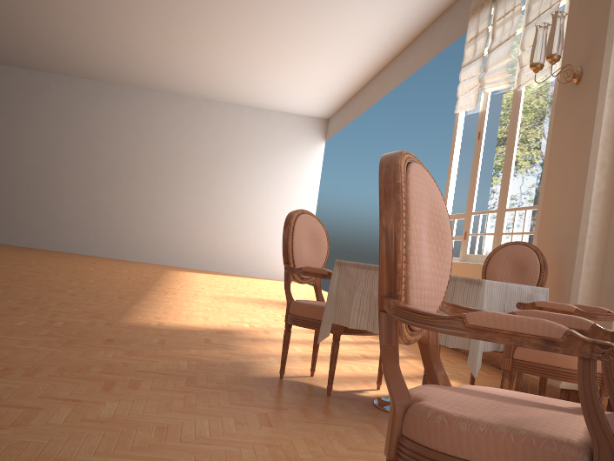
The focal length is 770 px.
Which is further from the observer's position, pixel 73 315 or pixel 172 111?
pixel 172 111

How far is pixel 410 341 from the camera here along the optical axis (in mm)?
1635

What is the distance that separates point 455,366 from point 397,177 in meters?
4.46

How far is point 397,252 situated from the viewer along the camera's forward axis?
4.84 ft

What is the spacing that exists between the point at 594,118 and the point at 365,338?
10.7 ft

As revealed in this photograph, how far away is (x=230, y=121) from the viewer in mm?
18375

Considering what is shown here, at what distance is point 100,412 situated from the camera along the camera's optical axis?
284 cm

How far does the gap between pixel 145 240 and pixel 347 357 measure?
13305mm

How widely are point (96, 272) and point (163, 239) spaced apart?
660 cm

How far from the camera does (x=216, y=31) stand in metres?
12.4

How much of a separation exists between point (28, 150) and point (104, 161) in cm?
170

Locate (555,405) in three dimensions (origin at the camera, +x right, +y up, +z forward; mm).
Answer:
(528, -372, 1616)

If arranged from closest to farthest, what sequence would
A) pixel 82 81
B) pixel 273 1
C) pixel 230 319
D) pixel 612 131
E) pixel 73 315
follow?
pixel 612 131 < pixel 73 315 < pixel 230 319 < pixel 273 1 < pixel 82 81

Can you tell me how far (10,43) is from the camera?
50.5 ft

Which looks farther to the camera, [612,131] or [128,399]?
[612,131]

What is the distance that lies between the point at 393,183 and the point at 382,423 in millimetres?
2027

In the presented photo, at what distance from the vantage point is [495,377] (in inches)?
212

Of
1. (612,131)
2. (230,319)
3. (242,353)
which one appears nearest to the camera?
(612,131)

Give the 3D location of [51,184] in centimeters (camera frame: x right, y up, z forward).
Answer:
(-583, 104, 1779)

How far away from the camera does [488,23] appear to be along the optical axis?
25.4ft

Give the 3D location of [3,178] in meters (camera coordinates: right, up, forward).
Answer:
(-6.88, 1.16, 17.66)

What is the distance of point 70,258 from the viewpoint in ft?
49.0

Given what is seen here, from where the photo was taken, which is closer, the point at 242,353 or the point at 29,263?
the point at 242,353
